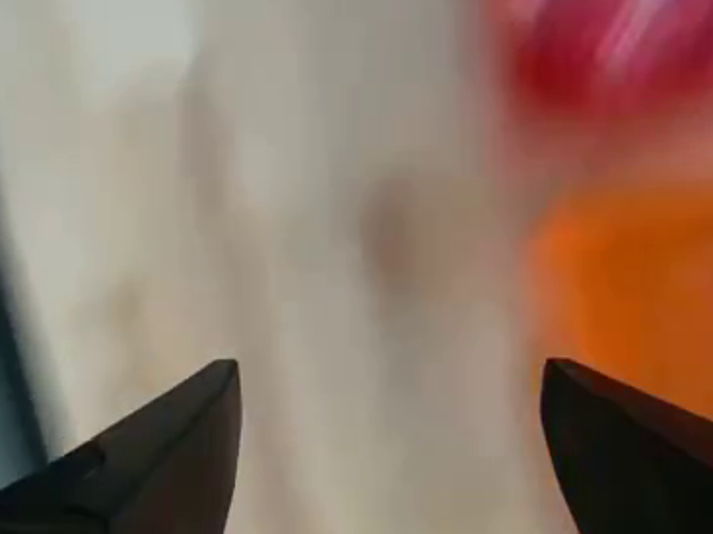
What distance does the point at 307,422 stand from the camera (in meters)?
0.24

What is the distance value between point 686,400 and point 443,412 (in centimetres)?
8.6

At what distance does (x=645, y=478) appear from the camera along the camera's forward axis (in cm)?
7.6

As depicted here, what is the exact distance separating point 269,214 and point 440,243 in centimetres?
6.3

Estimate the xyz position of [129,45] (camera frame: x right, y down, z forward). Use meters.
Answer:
(-0.081, -0.079, 0.224)

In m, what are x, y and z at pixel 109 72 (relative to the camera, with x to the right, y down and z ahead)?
(-0.089, -0.070, 0.227)

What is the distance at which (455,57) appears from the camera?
8.54 inches

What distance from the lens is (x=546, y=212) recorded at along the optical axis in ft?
0.73

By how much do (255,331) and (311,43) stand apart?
0.11 meters

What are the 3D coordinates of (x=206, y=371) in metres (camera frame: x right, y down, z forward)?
(-0.024, 0.017, 0.099)

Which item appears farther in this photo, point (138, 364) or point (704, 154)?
point (138, 364)

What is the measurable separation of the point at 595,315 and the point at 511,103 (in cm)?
8.0

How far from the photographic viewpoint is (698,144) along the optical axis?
0.704ft

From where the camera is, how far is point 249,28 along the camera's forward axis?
22.1cm

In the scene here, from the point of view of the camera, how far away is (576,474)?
0.09 meters

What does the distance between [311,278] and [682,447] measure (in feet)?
0.56

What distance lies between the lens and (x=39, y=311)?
0.24 m

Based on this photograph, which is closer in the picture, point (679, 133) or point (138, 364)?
point (679, 133)

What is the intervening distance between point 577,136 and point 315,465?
0.506 ft

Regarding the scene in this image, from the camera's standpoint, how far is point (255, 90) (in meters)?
0.22
